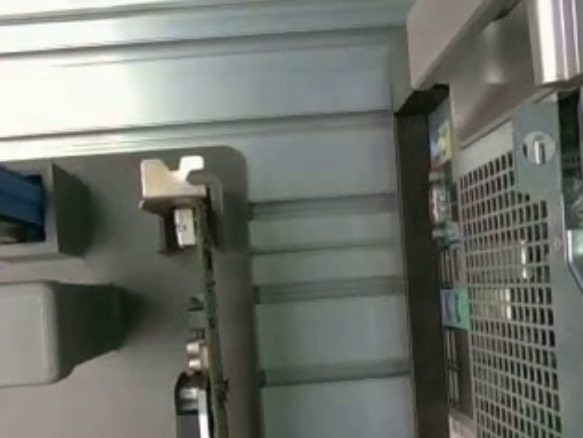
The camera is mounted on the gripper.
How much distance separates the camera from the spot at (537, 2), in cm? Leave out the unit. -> 19.8
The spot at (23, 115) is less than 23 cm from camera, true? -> no
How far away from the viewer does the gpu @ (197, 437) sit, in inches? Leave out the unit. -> 10.2
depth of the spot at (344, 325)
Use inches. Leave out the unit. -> 13.6
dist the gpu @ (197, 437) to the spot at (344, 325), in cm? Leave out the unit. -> 10.8
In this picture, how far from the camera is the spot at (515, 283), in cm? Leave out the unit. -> 23.8
